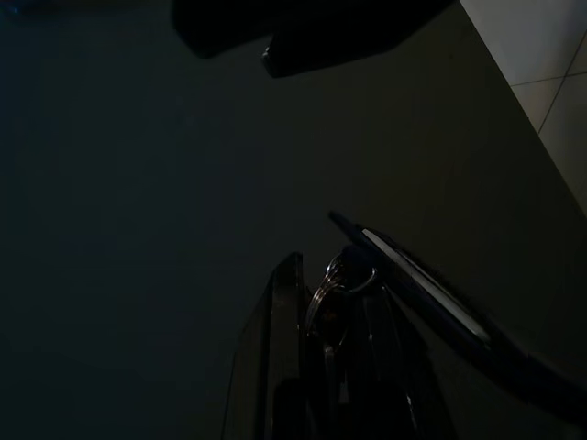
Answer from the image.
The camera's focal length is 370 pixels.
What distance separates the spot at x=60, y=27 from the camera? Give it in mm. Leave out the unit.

169

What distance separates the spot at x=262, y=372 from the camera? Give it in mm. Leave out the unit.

70

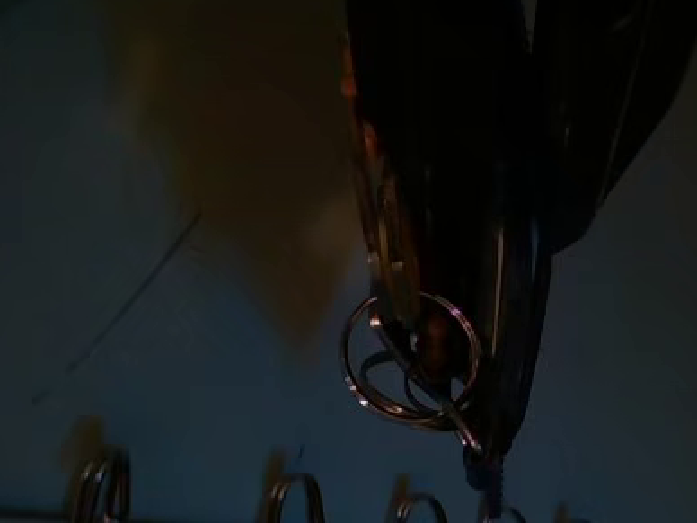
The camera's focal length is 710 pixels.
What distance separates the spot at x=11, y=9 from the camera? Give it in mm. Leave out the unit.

156

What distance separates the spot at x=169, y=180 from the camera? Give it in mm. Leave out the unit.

173

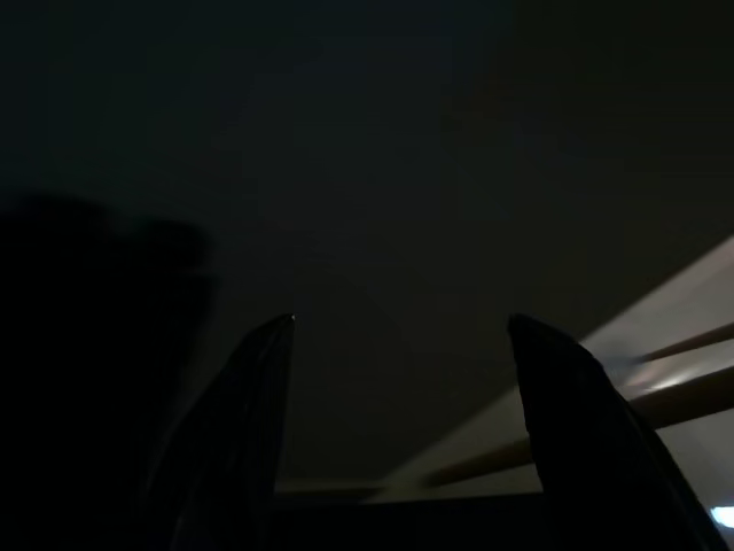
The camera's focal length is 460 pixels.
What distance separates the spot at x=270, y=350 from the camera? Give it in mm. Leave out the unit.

87

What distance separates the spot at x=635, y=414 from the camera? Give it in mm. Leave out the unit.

73

